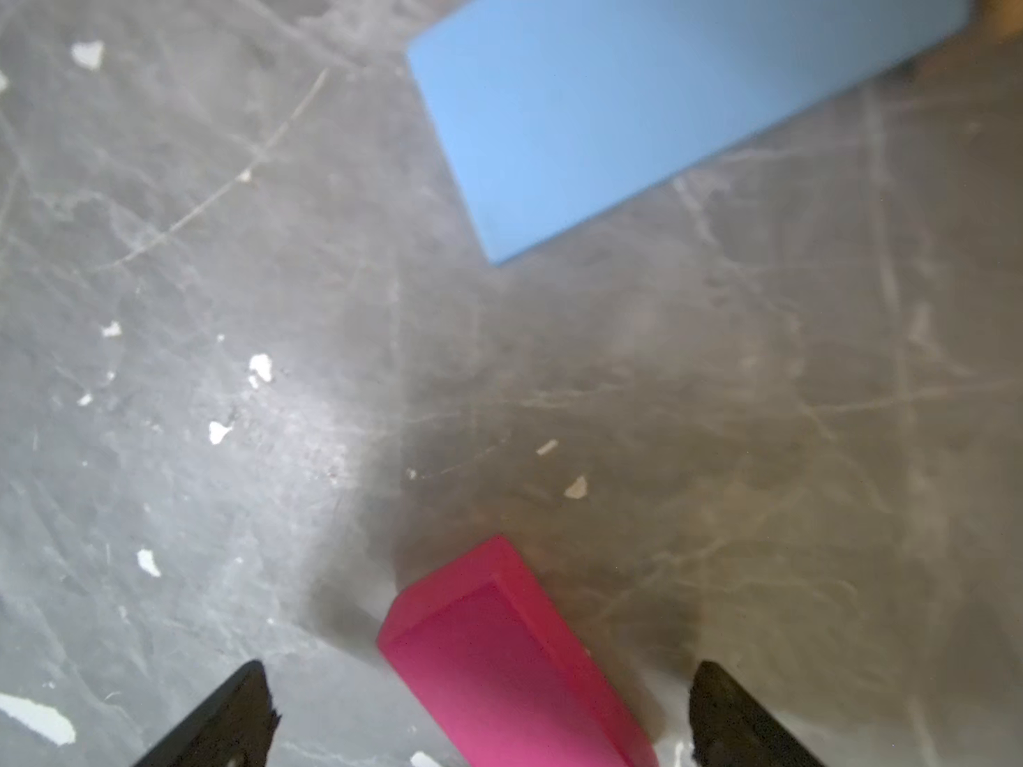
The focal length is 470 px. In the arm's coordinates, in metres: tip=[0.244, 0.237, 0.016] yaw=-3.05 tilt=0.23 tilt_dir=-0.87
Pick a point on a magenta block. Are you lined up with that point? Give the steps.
Magenta block: pixel (476, 640)
Going straight down, the gripper lands at: (462, 685)
Error right in the picture ~ 0.003 m
Error up in the picture ~ 0.015 m
Picture right, in the arm's axes = (cos(yaw), sin(yaw)) = (cos(-3.05), sin(-3.05)) = (-0.996, -0.091)
Picture up, in the arm's axes = (-sin(yaw), cos(yaw)) = (0.091, -0.996)
Move = error right * picture right + error up * picture up = 0.003 * (-0.996, -0.091) + 0.015 * (0.091, -0.996) = (-0.002, -0.015) m
New position = tip + move = (0.244, 0.237) + (-0.002, -0.015) = (0.242, 0.222) m
Length of the move = sqrt((-0.002)**2 + (-0.015)**2) = 0.015 m
Lined up (within 0.02 m)? 0.015 < 0.02, so yes
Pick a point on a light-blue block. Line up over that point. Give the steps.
Light-blue block: pixel (583, 97)
Going straight down, the gripper lands at: (462, 685)
Error right in the picture ~ 0.017 m
Error up in the picture ~ 0.096 m
Picture right, in the arm's axes = (cos(yaw), sin(yaw)) = (cos(-3.05), sin(-3.05)) = (-0.996, -0.091)
Picture up, in the arm's axes = (-sin(yaw), cos(yaw)) = (0.091, -0.996)
Move = error right * picture right + error up * picture up = 0.017 * (-0.996, -0.091) + 0.096 * (0.091, -0.996) = (-0.008, -0.097) m
New position = tip + move = (0.244, 0.237) + (-0.008, -0.097) = (0.236, 0.140) m
Length of the move = sqrt((-0.008)**2 + (-0.097)**2) = 0.097 m
Already lined up (within 0.02 m)? 0.097 >= 0.02, so no
